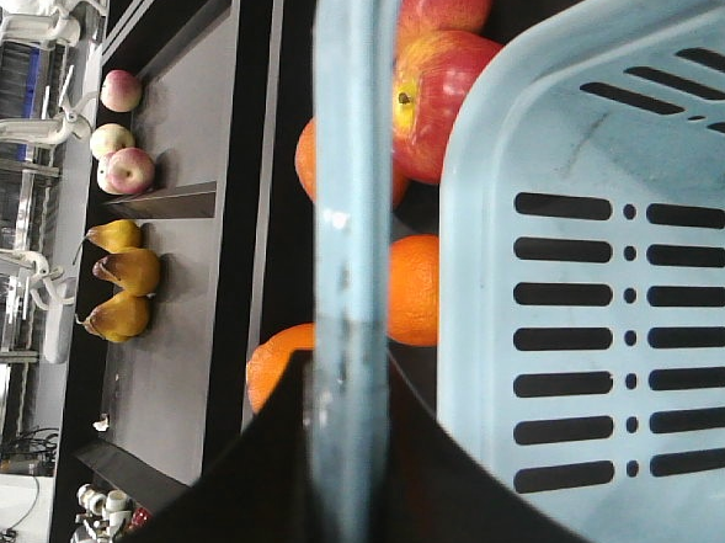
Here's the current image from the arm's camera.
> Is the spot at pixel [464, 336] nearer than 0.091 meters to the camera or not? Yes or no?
no
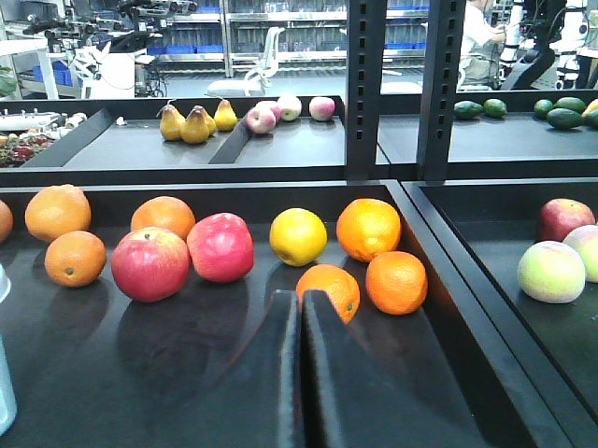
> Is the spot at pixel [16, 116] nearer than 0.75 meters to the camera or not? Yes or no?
no
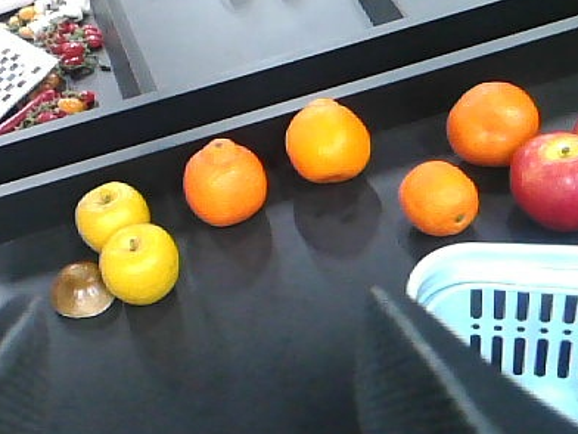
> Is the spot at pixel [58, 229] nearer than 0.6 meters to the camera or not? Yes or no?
no
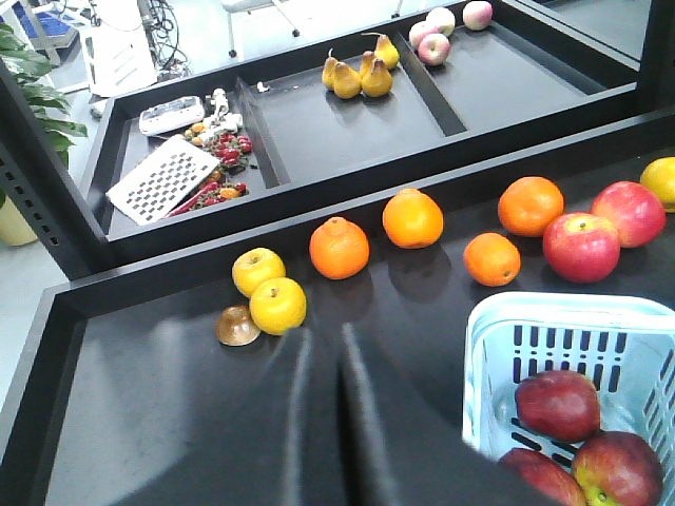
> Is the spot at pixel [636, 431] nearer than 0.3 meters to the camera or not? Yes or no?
no
